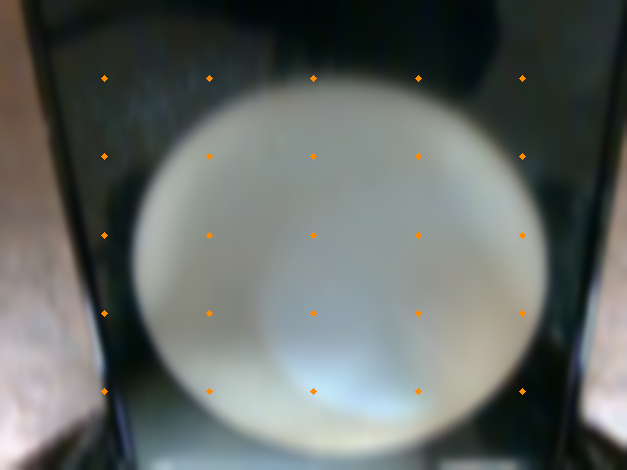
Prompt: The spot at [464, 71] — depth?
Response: 2.7 inches

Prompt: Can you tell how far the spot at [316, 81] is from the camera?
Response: 2.7 inches

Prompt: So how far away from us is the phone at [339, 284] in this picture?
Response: 2.9 inches

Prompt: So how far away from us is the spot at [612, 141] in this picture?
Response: 2.8 inches

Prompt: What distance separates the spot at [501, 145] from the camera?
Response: 2.8 inches

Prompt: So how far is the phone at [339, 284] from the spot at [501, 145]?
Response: 1.1 inches

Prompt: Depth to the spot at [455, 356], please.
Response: 3.0 inches

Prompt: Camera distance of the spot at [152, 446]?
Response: 3.4 inches

